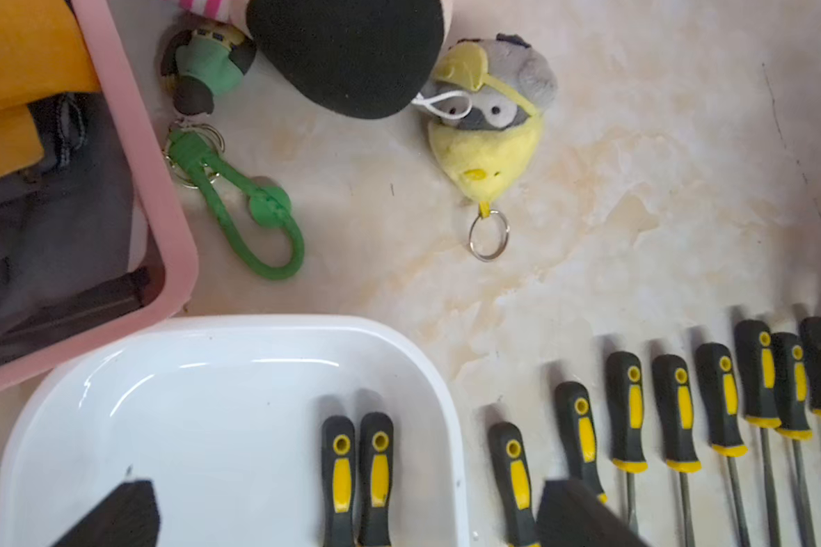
Question: What's the distance from my viewpoint to the yellow plush keychain seen at (489, 93)? Measure in centimetres. Just the number.
Answer: 24.1

Question: L/R offset to the green keychain seen at (193, 154) from the tips? Measure in centimetres.
Answer: left by 7.8

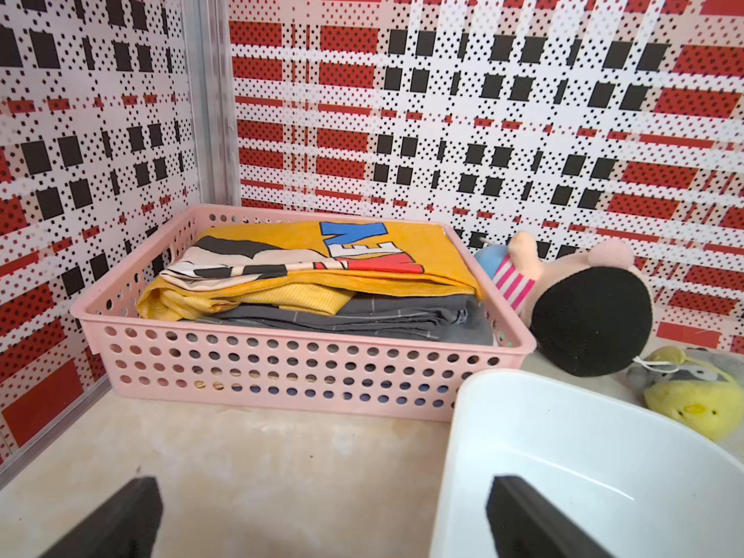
Question: What's the distance from my viewpoint to the storage box seen at (189, 360)? Measure in centimetres. Just the number.
Answer: 27.3

Question: L/R offset to the yellow plush keychain from the tips? Measure in centimetres.
Answer: right by 30.3

